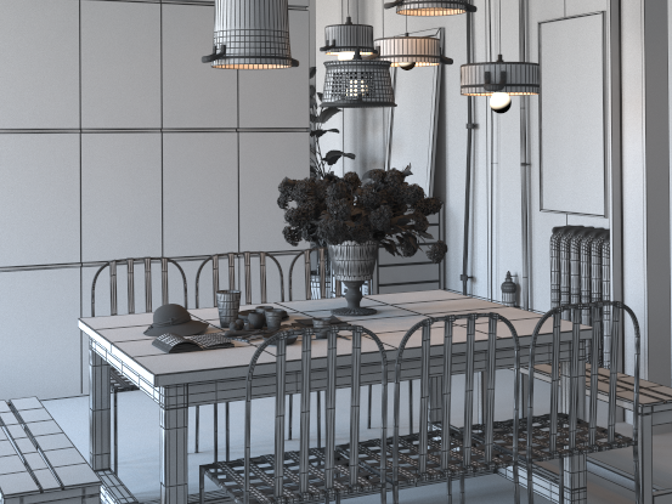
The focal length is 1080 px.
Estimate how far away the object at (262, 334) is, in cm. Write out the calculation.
Endpoints: (216, 334), (303, 330)
Real size ≈ 34.1 cm
Size in the image = √((303 - 216)² + (334 - 330)²) = 87 px
Distance from the camera = focal length · real size / size in the image = 1080 · 34.1 / 87 = 423.3 cm
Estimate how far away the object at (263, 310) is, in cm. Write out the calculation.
Endpoints: (239, 311), (288, 313)
Real size ≈ 21.0 cm
Size in the image = √((288 - 239)² + (313 - 311)²) = 49 px
Distance from the camera = focal length · real size / size in the image = 1080 · 21.0 / 49 = 462.9 cm
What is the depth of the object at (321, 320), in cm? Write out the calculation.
Endpoints: (293, 324), (341, 320)
Real size ≈ 19.8 cm
Size in the image = √((341 - 293)² + (324 - 320)²) = 48 px
Distance from the camera = focal length · real size / size in the image = 1080 · 19.8 / 48 = 445.5 cm
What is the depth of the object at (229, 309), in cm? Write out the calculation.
Endpoints: (228, 289), (229, 327)
Real size ≈ 15.5 cm
Size in the image = √((229 - 228)² + (327 - 289)²) = 38 px
Distance from the camera = focal length · real size / size in the image = 1080 · 15.5 / 38 = 440.5 cm
